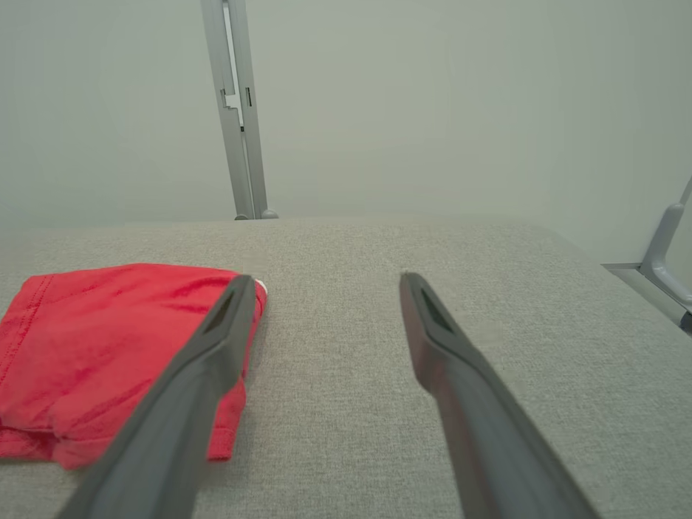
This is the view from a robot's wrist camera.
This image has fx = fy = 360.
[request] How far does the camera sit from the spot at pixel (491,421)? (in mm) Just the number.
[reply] 67
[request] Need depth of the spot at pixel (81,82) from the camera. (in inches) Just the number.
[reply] 24
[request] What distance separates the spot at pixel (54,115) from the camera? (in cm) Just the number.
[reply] 64
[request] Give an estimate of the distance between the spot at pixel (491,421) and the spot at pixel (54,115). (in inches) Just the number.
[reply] 35
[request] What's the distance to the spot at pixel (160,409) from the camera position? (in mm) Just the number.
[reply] 64
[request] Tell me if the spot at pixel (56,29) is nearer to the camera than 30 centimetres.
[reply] No
